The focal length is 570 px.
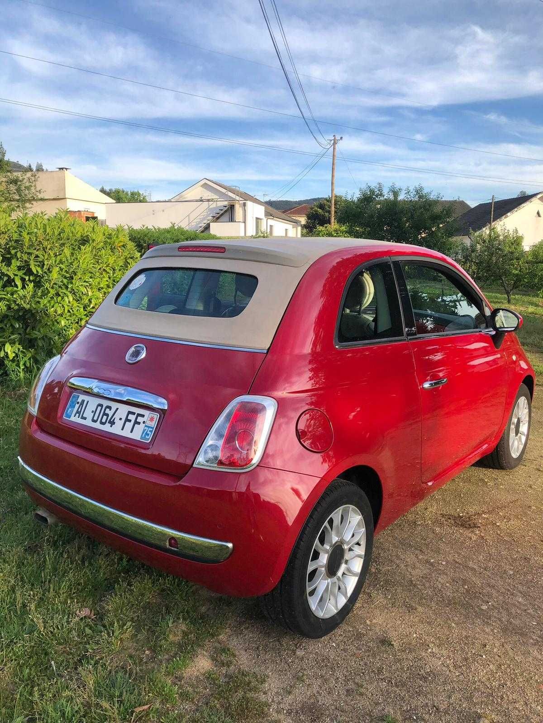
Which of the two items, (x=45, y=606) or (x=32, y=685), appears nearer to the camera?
(x=32, y=685)

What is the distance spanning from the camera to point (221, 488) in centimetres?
211

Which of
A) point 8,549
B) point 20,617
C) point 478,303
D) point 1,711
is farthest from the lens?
point 478,303

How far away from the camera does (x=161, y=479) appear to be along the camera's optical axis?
7.32 ft

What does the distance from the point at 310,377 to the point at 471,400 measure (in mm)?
1541

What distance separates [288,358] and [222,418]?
0.36 meters

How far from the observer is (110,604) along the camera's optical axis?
261cm

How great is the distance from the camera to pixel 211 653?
2.41 meters

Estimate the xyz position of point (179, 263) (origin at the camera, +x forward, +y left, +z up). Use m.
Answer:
(2.96, 0.48, 0.51)

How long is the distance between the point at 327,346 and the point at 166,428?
2.50ft

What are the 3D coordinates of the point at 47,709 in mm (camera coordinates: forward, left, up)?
(2037, 798, -1239)

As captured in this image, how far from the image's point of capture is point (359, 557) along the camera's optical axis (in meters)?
2.67

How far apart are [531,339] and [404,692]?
400 inches

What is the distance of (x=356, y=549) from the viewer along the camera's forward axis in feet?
8.70

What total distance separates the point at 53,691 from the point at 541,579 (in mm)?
2435

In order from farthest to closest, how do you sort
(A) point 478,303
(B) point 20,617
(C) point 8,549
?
(A) point 478,303 → (C) point 8,549 → (B) point 20,617

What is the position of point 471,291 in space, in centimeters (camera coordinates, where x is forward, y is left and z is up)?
(373, -131, 46)

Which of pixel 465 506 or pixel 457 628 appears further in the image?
pixel 465 506

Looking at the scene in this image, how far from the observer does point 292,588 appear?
2.27 metres

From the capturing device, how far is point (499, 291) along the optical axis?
2597 centimetres

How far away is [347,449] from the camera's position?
2393 millimetres

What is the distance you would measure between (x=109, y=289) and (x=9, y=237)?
1.55 metres

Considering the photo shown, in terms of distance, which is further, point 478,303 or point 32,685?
point 478,303
